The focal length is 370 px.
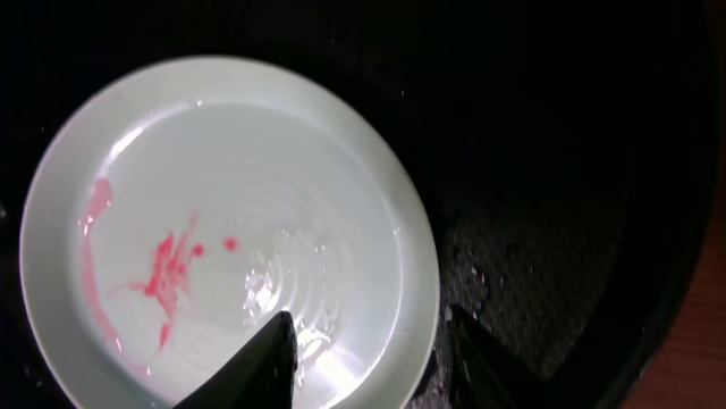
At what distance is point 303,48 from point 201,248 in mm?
99

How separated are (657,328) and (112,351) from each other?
0.241 metres

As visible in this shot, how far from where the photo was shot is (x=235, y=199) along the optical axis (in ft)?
0.533

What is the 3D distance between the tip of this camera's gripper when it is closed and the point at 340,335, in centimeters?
7.3

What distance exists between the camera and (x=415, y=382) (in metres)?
0.159

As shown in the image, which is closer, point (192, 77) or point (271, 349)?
point (271, 349)

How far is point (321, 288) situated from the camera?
6.37 inches

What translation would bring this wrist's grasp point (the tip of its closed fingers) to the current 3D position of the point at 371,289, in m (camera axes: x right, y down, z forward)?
(0.005, 0.002, 0.065)

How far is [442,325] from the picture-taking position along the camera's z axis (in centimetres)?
15.9

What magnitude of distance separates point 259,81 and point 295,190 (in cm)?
4.7

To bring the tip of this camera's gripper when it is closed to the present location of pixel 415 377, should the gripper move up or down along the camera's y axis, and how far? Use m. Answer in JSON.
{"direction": "down", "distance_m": 0.041}

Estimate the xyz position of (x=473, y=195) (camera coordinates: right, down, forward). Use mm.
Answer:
(47, -3, 153)

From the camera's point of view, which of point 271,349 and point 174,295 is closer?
point 271,349

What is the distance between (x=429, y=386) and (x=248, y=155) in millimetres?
129

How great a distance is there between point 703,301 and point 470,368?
0.472 ft

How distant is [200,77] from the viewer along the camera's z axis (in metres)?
0.154

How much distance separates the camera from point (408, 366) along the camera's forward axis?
0.525 ft

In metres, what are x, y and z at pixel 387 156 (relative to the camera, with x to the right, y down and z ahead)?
(0.011, -0.019, 0.152)

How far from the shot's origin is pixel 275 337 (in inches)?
3.02

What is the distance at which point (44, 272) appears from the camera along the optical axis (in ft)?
0.556

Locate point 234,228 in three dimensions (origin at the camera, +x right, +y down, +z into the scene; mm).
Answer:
(-56, 12, 164)

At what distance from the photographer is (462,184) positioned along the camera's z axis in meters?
0.153

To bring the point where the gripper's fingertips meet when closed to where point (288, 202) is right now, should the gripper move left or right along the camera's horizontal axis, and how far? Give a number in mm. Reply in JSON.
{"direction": "left", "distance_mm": 30}
